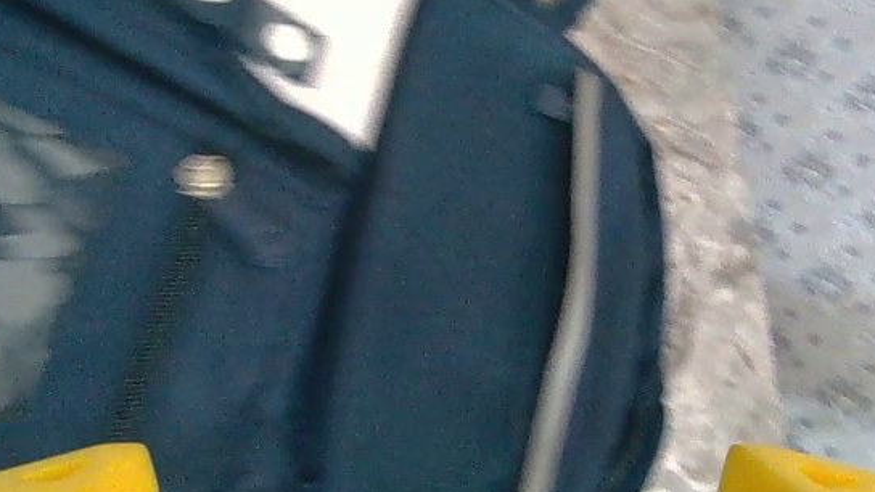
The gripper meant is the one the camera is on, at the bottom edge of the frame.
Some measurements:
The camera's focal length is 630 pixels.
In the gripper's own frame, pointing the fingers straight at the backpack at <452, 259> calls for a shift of 1 cm to the right and 5 cm down.
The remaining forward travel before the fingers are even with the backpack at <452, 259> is 16 cm.
